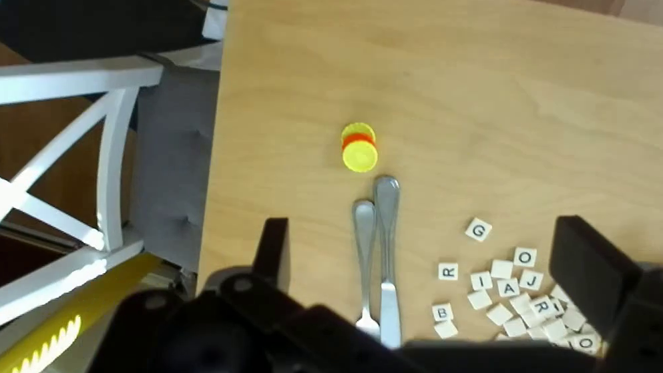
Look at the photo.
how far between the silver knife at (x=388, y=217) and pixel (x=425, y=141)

8.5 centimetres

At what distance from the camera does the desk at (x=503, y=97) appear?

42.4 centimetres

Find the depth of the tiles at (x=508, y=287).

48.7 centimetres

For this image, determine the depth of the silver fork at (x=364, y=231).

49.6 centimetres

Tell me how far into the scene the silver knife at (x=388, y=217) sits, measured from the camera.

48.5 centimetres

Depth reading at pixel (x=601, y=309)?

13.3 centimetres

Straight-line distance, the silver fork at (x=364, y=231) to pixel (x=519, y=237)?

14.8 centimetres

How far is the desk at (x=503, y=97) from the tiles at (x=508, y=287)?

19.1 centimetres

